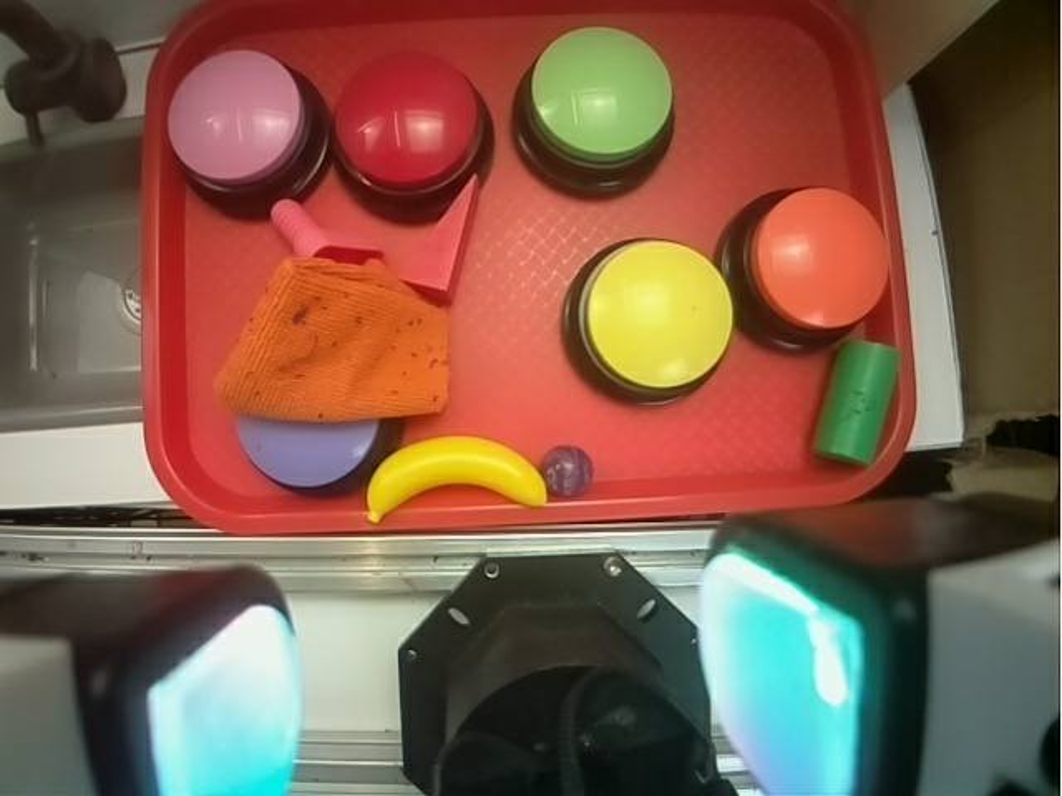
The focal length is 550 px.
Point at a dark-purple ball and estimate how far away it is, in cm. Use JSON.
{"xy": [569, 468], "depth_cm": 27.0}
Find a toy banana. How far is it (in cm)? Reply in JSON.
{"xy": [455, 475], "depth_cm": 26.8}
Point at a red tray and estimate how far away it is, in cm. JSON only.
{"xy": [498, 299], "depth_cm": 29.4}
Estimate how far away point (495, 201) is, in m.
0.295
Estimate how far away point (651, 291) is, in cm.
26.0
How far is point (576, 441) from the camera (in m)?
0.292
